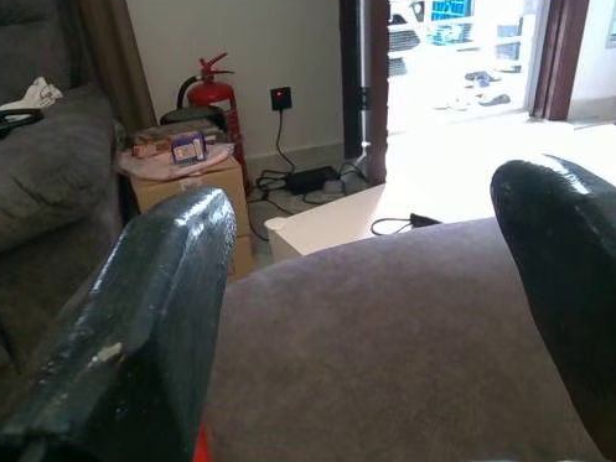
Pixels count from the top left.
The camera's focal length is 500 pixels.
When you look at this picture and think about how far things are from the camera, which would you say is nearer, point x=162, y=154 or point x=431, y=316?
Point x=431, y=316
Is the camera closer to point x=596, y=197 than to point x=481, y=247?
Yes
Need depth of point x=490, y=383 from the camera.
Roughly 0.392 m
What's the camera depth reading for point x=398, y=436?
Roughly 0.366 m
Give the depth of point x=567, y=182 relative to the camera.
Roughly 0.077 m
